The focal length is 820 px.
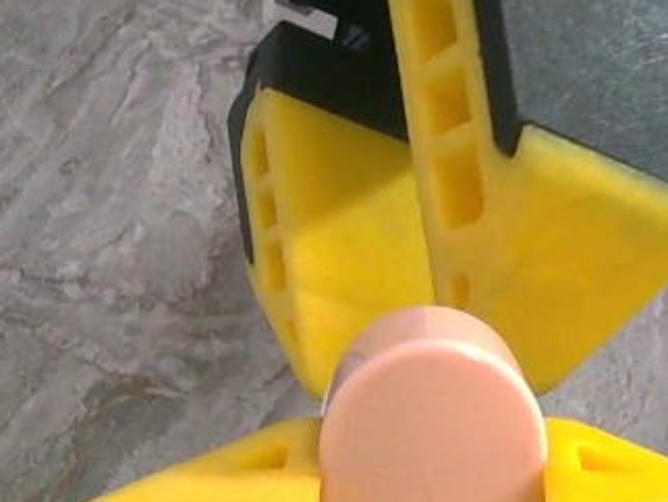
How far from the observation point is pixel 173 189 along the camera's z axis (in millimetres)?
467

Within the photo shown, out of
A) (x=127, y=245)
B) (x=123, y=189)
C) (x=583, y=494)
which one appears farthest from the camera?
(x=123, y=189)

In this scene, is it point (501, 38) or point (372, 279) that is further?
point (372, 279)

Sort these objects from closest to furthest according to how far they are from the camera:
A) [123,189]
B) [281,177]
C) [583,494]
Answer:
[583,494]
[281,177]
[123,189]

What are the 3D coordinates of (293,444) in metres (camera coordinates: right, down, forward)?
(-0.004, 0.019, 0.085)

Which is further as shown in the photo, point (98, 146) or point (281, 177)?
point (98, 146)

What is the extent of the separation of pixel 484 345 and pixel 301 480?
2.1 cm

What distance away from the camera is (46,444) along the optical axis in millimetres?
379

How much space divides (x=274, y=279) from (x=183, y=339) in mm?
236

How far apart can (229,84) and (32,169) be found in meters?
0.130

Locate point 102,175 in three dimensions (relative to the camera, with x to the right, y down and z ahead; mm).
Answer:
(-135, -46, 493)

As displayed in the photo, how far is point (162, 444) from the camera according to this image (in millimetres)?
361

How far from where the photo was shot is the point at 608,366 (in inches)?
12.80

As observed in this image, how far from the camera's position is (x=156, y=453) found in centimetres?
36.0

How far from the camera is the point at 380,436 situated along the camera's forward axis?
0.076 meters

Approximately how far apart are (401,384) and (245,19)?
526mm

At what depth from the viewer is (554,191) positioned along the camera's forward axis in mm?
96

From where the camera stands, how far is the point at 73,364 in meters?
0.404

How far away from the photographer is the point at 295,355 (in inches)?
6.28

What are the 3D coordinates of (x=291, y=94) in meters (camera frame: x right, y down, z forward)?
(-0.009, -0.032, 0.166)

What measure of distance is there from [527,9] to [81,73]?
525mm

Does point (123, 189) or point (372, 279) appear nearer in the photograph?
point (372, 279)
